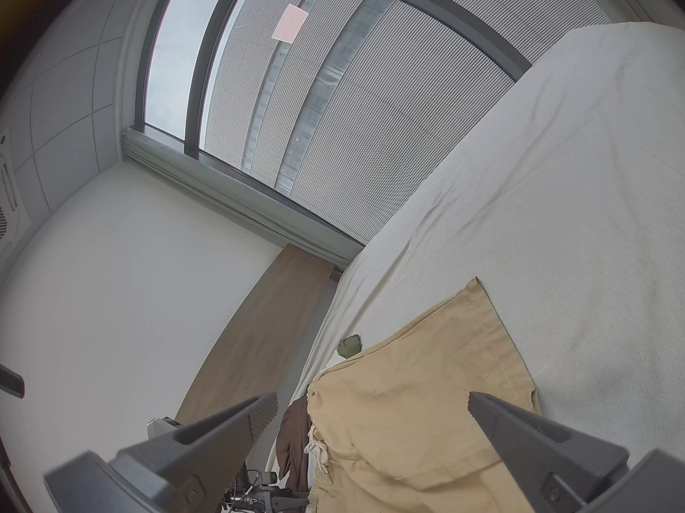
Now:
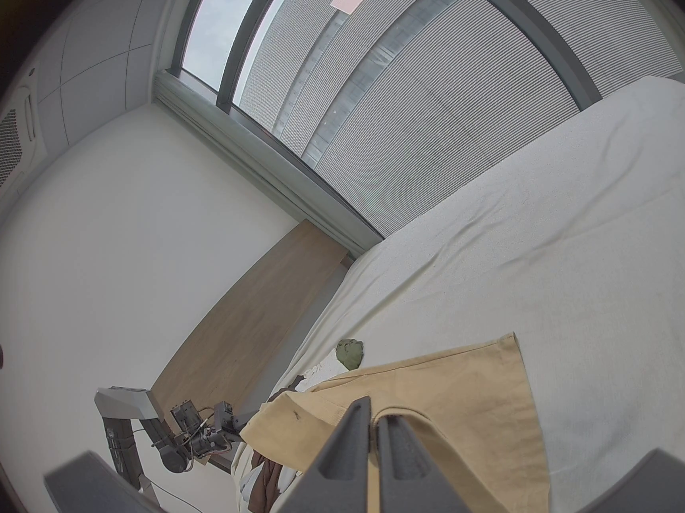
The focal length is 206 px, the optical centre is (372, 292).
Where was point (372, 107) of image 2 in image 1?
[329, 128]
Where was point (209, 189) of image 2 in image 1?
[194, 232]
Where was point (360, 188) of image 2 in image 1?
[334, 204]
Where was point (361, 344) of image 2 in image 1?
[357, 336]
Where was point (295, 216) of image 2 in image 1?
[278, 242]
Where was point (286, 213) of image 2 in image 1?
[270, 242]
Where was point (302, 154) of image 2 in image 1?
[274, 185]
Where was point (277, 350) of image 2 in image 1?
[286, 369]
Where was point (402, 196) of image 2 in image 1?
[373, 203]
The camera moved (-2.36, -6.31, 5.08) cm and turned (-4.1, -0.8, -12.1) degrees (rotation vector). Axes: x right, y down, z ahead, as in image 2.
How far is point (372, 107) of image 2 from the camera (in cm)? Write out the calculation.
Same point in image 1: (329, 128)
Lens distortion: too large to triangulate
Depth by eye ≈ 83.2 cm
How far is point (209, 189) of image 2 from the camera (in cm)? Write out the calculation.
Same point in image 1: (194, 232)
Lens distortion: too large to triangulate
Depth by eye ≈ 105.7 cm
